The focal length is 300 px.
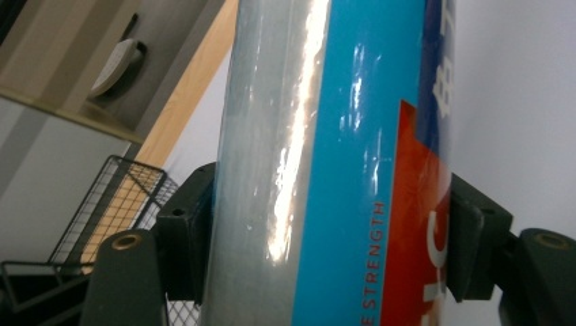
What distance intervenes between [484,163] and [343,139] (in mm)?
213

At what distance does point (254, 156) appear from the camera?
6.6 cm

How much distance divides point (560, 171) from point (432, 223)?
8.15 inches

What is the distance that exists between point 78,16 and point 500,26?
51.93 inches

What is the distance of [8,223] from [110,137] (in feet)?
1.641

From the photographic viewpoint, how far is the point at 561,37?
8.67 inches

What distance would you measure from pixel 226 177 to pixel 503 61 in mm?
264

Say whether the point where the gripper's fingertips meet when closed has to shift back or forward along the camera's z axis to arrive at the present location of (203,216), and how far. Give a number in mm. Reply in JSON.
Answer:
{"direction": "back", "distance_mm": 36}

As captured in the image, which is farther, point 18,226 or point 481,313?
point 18,226

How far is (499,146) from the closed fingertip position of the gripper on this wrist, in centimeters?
18.6

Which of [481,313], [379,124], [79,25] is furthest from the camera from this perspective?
[79,25]

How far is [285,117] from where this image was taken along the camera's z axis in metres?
0.064

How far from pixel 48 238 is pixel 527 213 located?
65.74 inches

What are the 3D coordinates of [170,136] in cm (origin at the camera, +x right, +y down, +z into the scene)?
(-17.3, -3.9, 43.1)

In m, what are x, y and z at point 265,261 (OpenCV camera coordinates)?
(-0.005, 0.021, 0.062)

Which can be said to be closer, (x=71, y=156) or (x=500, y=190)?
(x=500, y=190)

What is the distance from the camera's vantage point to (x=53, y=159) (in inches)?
45.46

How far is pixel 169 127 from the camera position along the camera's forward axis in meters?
0.440

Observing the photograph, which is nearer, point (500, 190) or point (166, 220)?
point (166, 220)

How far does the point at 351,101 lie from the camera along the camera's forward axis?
2.40 inches

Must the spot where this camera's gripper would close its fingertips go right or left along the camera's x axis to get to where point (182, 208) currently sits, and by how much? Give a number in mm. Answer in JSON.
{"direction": "left", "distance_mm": 36}

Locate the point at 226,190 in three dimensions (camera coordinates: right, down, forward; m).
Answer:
(-0.015, 0.007, 0.070)

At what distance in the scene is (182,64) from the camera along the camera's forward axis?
1378 mm

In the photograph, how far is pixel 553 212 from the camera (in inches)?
7.82

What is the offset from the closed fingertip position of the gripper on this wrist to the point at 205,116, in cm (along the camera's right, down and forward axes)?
(-11.8, -6.9, 27.3)

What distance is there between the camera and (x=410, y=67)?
0.206 feet

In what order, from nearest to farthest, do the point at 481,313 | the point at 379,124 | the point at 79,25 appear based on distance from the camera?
the point at 379,124, the point at 481,313, the point at 79,25
